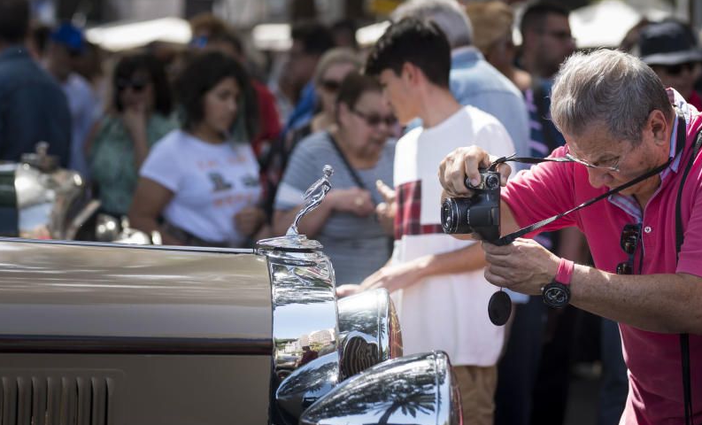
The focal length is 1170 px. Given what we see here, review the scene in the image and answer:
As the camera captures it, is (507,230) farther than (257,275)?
Yes

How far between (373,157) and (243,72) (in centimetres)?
102

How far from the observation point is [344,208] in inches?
190

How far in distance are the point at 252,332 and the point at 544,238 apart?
2964 mm

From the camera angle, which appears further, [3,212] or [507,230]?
[3,212]

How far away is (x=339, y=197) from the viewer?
4828 mm

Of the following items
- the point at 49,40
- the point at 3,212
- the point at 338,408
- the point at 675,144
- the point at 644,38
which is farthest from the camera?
the point at 49,40

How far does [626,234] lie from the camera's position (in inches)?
109

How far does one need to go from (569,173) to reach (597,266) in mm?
246

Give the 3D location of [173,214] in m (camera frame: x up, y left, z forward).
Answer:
(-0.01, 0.82, 5.44)

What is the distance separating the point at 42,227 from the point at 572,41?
10.8 ft

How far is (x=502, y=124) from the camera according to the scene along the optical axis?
434 cm

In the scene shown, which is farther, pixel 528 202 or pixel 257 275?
pixel 528 202

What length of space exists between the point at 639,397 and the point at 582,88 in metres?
0.78

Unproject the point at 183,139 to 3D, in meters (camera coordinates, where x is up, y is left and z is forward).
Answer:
(0.34, 0.79, 5.52)

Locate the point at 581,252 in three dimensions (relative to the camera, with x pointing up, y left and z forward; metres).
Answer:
(-0.22, -1.23, 6.29)

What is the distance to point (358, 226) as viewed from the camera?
4.94 meters

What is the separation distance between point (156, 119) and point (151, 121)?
30 millimetres

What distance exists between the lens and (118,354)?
2.30 m

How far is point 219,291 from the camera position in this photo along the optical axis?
2433 mm

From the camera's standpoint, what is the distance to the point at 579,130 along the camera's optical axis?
2585 mm

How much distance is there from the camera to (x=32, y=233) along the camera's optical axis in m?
4.57

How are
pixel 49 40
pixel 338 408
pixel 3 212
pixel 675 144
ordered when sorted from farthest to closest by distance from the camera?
1. pixel 49 40
2. pixel 3 212
3. pixel 675 144
4. pixel 338 408
